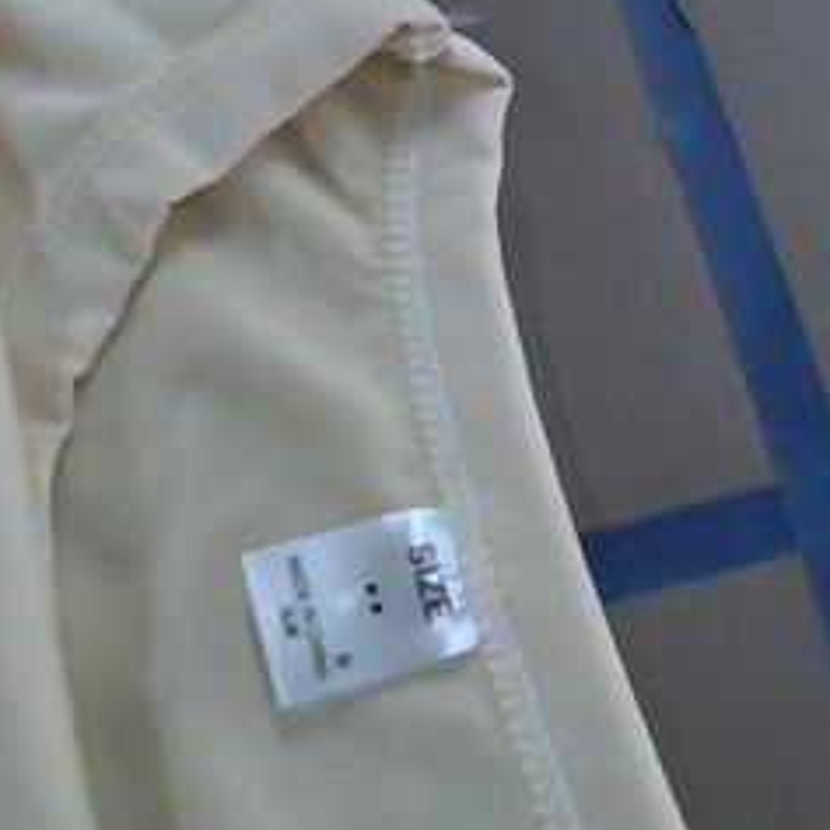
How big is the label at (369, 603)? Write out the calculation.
Physical size ≈ 2.5 cm
Endpoints: (260, 633), (459, 579)
Apparent size = √((459 − 260)² + (633 − 579)²) = 206 px
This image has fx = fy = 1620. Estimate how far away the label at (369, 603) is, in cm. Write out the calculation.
Depth = focal length × physical size / apparent size = 1620 × 2.5 / 206 = 19.7 cm
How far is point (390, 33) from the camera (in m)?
0.232
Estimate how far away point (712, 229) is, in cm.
22.8
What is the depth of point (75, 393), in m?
0.227
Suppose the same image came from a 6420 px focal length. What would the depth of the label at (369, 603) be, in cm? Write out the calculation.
Depth = focal length × physical size / apparent size = 6420 × 2.5 / 206 = 77.9 cm
